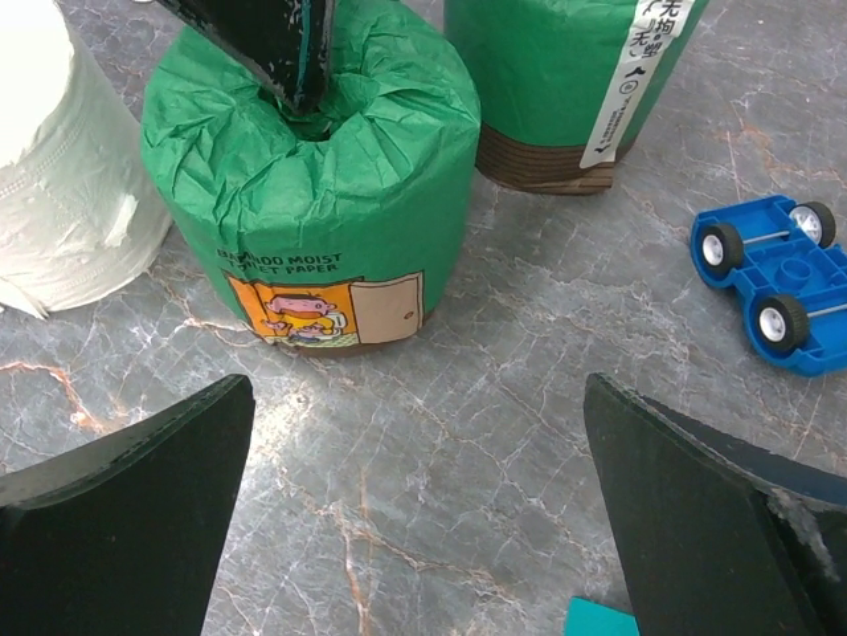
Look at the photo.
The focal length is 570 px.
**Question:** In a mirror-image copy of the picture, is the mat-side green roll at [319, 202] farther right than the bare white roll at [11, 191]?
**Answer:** no

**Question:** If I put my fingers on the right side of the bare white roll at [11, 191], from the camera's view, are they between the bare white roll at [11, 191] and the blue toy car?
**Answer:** yes

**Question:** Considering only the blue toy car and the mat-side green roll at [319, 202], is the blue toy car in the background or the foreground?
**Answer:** the background

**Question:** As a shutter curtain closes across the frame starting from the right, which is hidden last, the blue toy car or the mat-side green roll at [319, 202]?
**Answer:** the mat-side green roll

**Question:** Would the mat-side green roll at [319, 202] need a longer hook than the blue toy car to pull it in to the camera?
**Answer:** no

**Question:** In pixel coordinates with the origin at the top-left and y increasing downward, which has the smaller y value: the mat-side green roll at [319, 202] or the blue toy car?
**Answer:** the mat-side green roll

